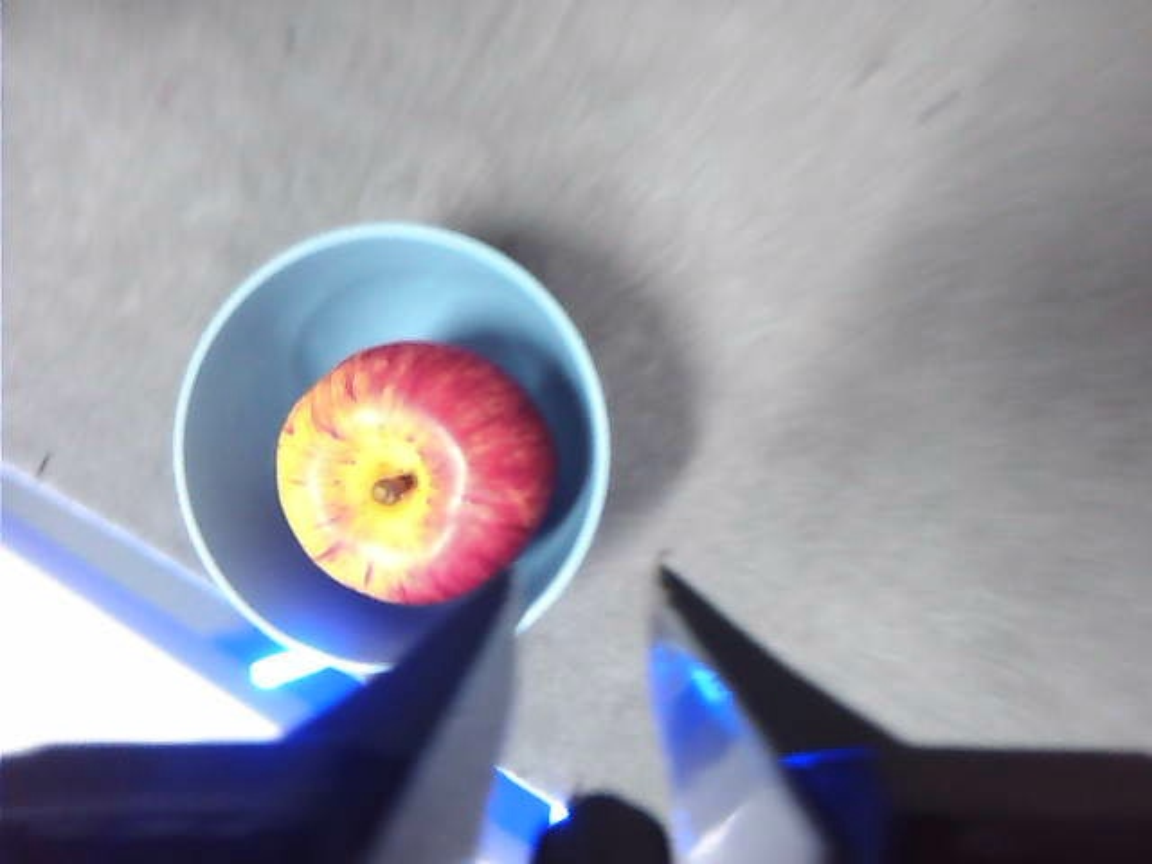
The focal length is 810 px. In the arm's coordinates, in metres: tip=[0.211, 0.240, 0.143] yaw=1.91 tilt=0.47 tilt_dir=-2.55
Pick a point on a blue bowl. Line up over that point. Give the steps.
Blue bowl: pixel (346, 292)
Where the gripper would land: (636, 541)
Gap right in the picture ≈ -0.088 m
Gap up in the picture ≈ 0.076 m
Picture right, in the arm's axes = (cos(yaw), sin(yaw)) = (cos(1.91), sin(1.91)) = (-0.333, 0.943)
Picture up, in the arm's axes = (-sin(yaw), cos(yaw)) = (-0.943, -0.333)
Move = gap right × picture right + gap up × picture up = -0.088 × (-0.333, 0.943) + 0.076 × (-0.943, -0.333) = (-0.042, -0.108) m
New position = tip + move = (0.211, 0.240) + (-0.042, -0.108) = (0.169, 0.132) m
Length of the move = √((-0.042)² + (-0.108)²) = 0.116 m
Lined up already (within 0.02 m)? 0.116 ≥ 0.02, so no
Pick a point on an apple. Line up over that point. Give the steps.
Apple: pixel (418, 454)
Where the gripper would land: (636, 541)
Gap right in the picture ≈ -0.054 m
Gap up in the picture ≈ 0.025 m
Picture right, in the arm's axes = (cos(yaw), sin(yaw)) = (cos(1.91), sin(1.91)) = (-0.333, 0.943)
Picture up, in the arm's axes = (-sin(yaw), cos(yaw)) = (-0.943, -0.333)
Move = gap right × picture right + gap up × picture up = -0.054 × (-0.333, 0.943) + 0.025 × (-0.943, -0.333) = (-0.006, -0.059) m
New position = tip + move = (0.211, 0.240) + (-0.006, -0.059) = (0.205, 0.181) m
Length of the move = √((-0.006)² + (-0.059)²) = 0.059 m
Lined up already (within 0.02 m)? 0.059 ≥ 0.02, so no
